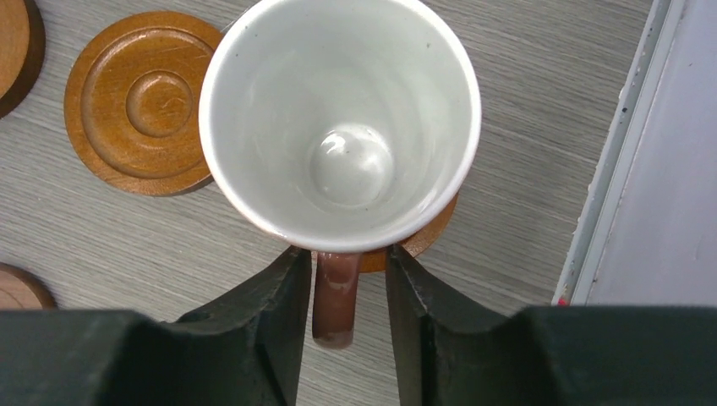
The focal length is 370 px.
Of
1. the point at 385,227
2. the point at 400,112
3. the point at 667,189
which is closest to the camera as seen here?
the point at 385,227

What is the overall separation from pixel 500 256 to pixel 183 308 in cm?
18.7

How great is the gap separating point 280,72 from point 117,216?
0.16 meters

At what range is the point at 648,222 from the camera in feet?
0.68

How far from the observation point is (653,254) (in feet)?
0.68

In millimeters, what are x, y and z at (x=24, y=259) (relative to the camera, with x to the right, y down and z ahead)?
(-197, 31, 216)

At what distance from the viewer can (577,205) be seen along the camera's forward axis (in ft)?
0.70

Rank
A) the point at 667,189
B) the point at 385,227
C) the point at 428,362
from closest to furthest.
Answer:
1. the point at 428,362
2. the point at 385,227
3. the point at 667,189

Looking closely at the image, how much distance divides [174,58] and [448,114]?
179 millimetres

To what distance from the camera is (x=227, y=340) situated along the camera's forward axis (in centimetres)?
5.5

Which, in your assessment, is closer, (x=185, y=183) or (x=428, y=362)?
(x=428, y=362)

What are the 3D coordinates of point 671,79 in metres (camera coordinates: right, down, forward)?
(0.187, -0.075, 0.212)

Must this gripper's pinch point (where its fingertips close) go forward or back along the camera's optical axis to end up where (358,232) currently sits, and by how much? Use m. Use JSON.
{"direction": "back", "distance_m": 0.044}

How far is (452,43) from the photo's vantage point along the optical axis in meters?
0.10

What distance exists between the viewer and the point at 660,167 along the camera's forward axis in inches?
8.22

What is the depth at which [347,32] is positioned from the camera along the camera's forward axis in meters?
0.12

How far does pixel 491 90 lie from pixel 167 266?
0.719 ft

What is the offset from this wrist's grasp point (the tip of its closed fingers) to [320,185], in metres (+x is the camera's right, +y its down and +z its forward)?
(-0.011, -0.027, 0.007)

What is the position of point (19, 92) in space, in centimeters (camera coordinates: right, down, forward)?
(-20.3, -7.0, 21.9)

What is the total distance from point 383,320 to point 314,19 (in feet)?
0.52

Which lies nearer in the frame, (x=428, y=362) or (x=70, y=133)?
(x=428, y=362)

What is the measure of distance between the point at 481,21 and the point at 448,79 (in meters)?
0.14

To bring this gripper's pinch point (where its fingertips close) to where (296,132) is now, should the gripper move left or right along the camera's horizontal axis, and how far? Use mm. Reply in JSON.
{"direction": "left", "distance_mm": 20}

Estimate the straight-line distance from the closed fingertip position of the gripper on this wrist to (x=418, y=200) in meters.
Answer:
0.05

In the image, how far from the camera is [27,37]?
21.6cm

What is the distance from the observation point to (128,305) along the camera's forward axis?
0.21 m

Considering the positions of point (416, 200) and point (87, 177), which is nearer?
point (416, 200)
